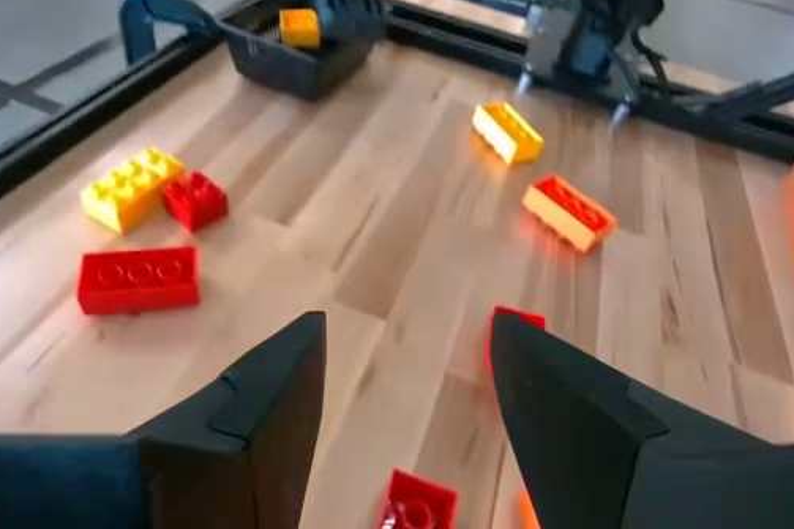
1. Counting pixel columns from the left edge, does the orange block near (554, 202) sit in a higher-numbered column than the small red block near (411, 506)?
yes
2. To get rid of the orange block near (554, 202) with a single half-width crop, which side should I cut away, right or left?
right
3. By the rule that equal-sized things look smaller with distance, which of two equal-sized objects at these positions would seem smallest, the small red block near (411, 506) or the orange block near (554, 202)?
the orange block
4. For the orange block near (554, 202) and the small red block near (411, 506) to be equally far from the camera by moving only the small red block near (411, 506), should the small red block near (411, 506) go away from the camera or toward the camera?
away from the camera
